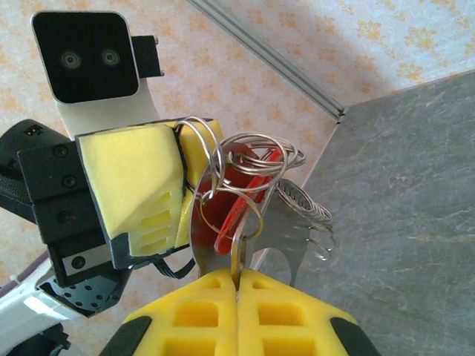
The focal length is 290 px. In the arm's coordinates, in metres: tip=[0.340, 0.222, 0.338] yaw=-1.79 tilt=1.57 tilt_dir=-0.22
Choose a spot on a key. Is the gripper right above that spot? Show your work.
Key: pixel (239, 194)
Spot straight below the gripper: (241, 284)
Offset right in the image ≈ 0.017 m
Offset up in the image ≈ 0.018 m
Image right, in the arm's axes = (cos(yaw), sin(yaw)) = (cos(-1.79), sin(-1.79)) = (-0.217, -0.976)
Image up, in the arm's axes = (-sin(yaw), cos(yaw)) = (0.976, -0.217)
Move = offset right × image right + offset up × image up = 0.017 × (-0.217, -0.976) + 0.018 × (0.976, -0.217) = (0.014, -0.020) m
Goal = tip + move = (0.340, 0.222) + (0.014, -0.020) = (0.354, 0.202) m
Length of the move = √(0.014² + (-0.020)²) = 0.024 m
Lined up (within 0.02 m)? 0.024 ≥ 0.02, so no
